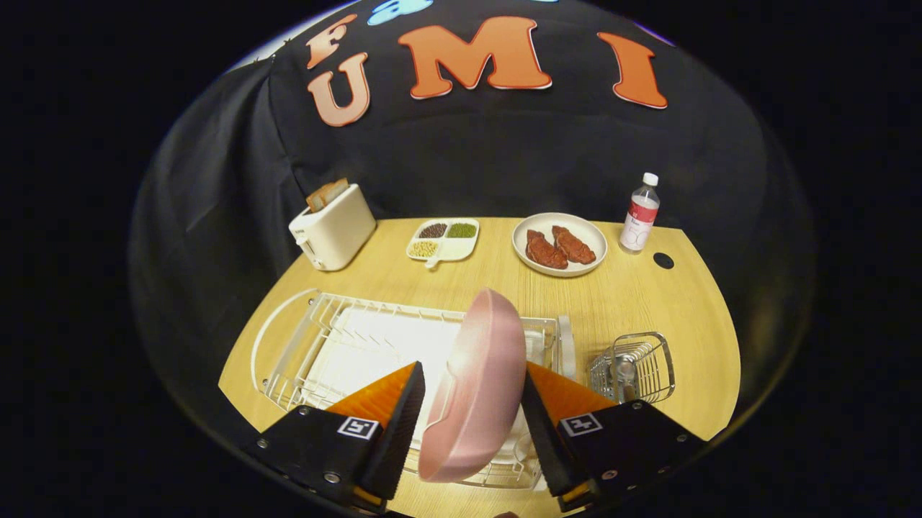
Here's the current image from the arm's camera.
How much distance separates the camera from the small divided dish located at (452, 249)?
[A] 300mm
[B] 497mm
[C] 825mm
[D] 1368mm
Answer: B
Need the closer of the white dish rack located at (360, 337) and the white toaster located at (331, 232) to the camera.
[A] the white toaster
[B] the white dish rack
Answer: B
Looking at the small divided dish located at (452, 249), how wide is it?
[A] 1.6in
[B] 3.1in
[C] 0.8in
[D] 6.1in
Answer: D
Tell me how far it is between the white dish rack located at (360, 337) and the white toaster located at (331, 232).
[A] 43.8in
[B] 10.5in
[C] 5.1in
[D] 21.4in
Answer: B
